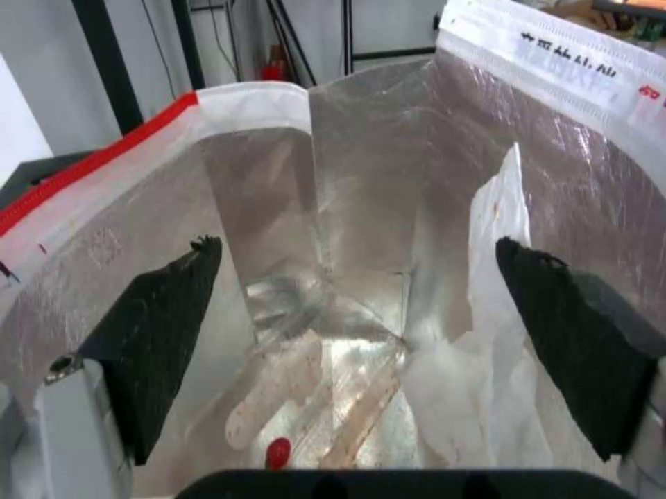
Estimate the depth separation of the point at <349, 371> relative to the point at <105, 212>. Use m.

0.187 metres

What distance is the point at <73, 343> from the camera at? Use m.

0.222 metres

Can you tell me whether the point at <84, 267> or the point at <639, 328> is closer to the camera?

the point at <639, 328>

